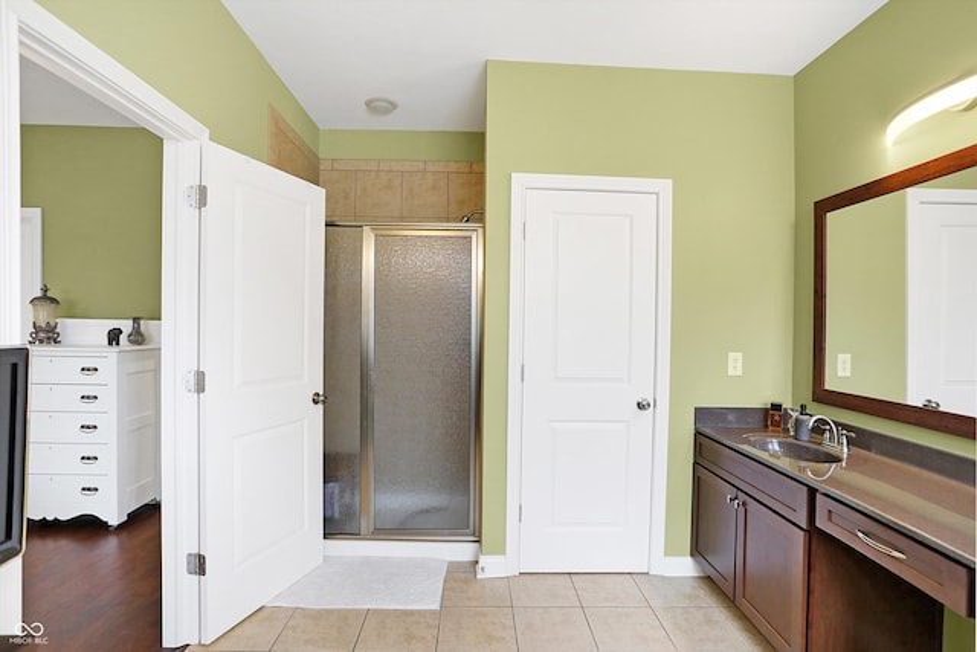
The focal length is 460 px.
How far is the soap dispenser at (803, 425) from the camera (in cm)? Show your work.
Edges: (802, 403), (802, 441)
Real span ≈ 17.4 cm
Apparent span = 441 - 403 = 38 px
Depth = focal length * real span / apparent span = 460 * 17.4 / 38 = 210.6 cm
